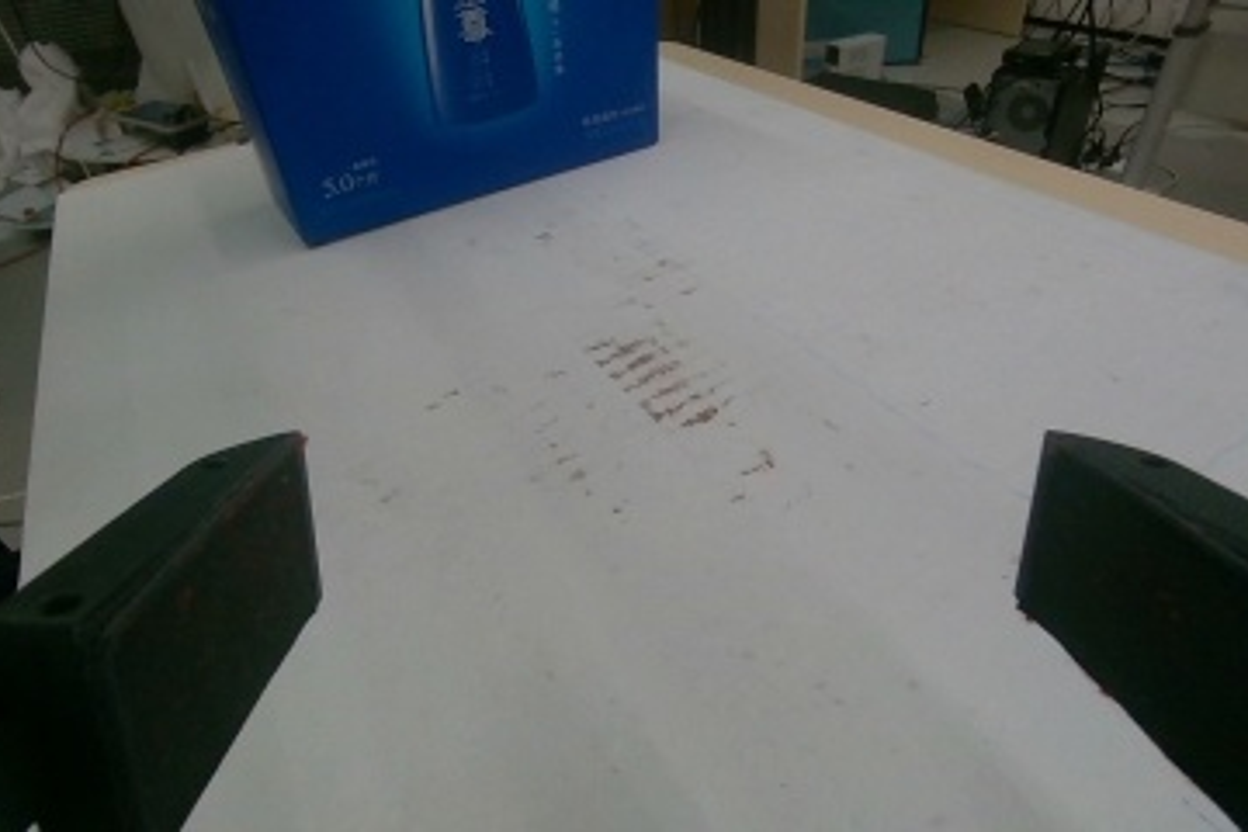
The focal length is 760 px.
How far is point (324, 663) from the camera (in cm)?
24.6
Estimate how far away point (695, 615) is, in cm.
24.4
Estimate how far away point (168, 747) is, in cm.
6.2
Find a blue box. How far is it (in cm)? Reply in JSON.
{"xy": [438, 105], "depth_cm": 45.7}
